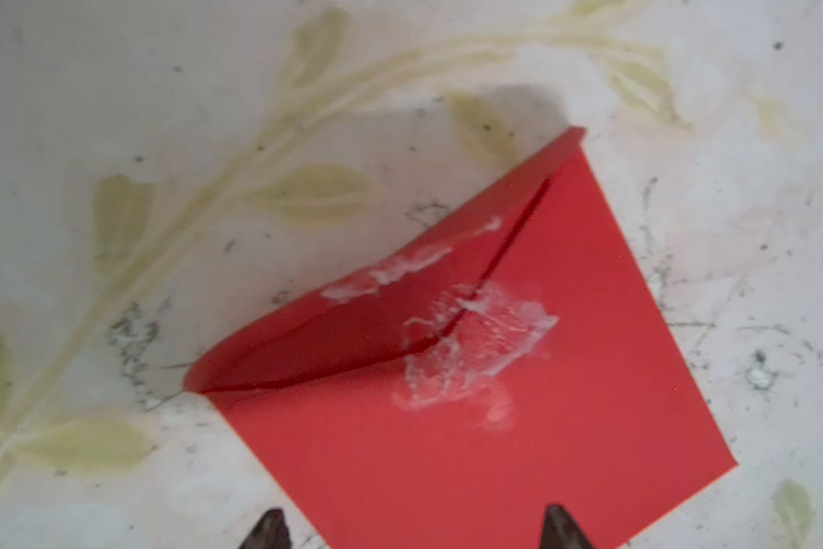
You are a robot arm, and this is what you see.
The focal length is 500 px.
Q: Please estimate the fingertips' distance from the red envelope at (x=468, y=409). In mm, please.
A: 43 millimeters
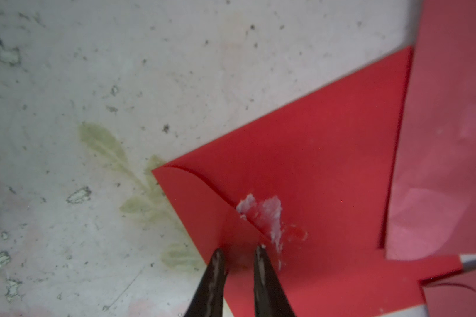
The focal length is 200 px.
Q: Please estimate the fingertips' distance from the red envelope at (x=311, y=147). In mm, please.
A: 61 millimeters
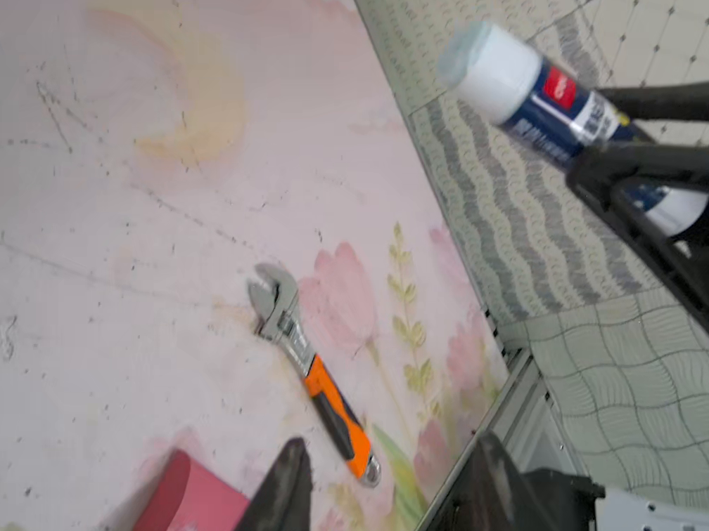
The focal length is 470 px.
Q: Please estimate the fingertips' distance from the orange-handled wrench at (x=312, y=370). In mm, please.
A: 328 millimeters
